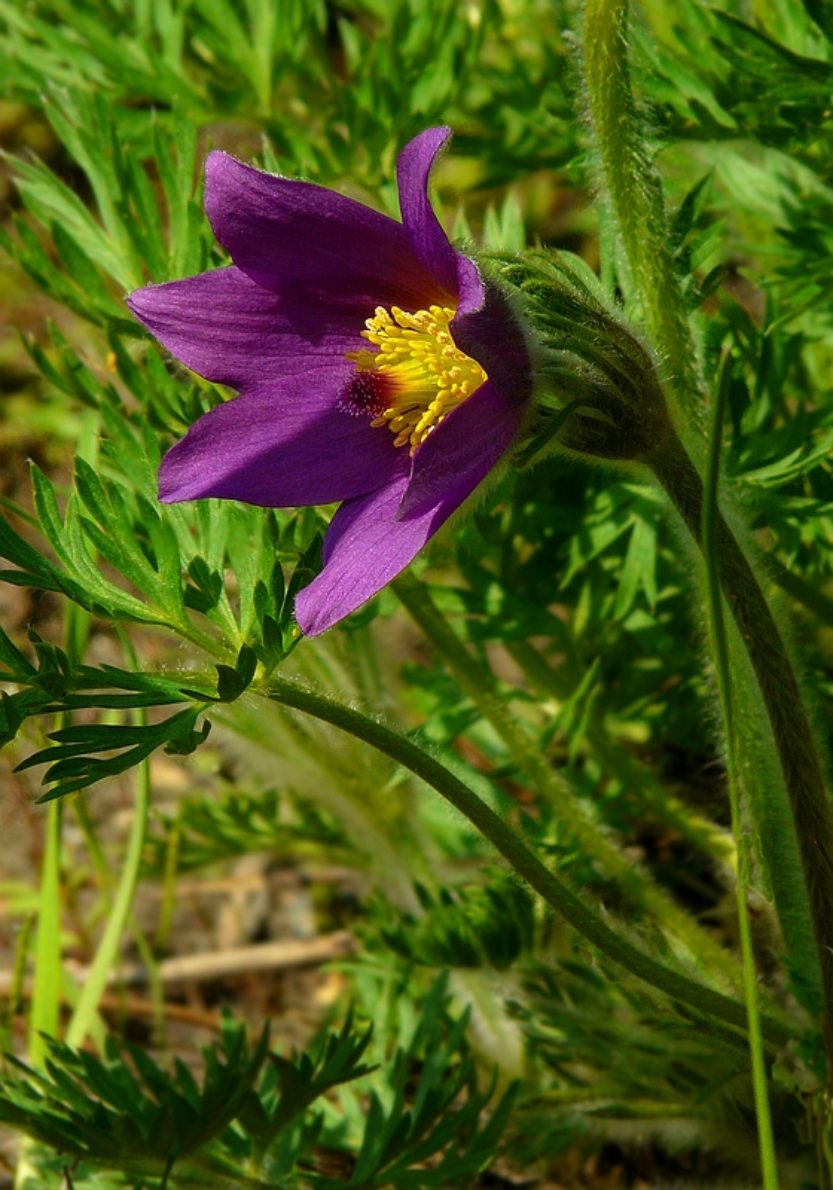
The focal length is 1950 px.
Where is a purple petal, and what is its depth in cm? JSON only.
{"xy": [281, 449], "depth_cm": 25.1}
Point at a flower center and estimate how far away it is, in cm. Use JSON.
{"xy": [411, 374], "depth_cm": 25.5}
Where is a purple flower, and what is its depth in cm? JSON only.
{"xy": [342, 369], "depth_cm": 25.8}
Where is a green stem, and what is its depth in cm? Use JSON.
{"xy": [522, 859], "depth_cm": 23.6}
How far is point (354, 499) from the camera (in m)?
0.252
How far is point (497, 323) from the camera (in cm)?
22.9
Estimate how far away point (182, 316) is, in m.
0.248
